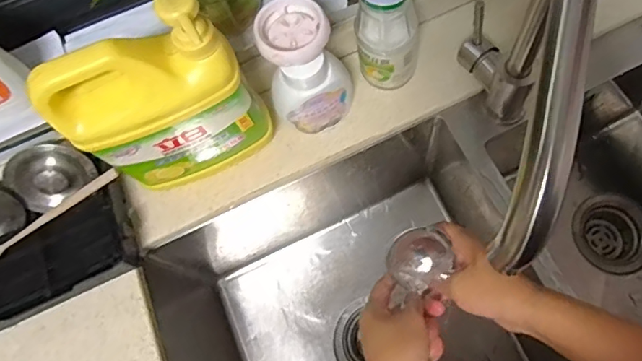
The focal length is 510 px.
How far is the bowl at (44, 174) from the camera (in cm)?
53.1
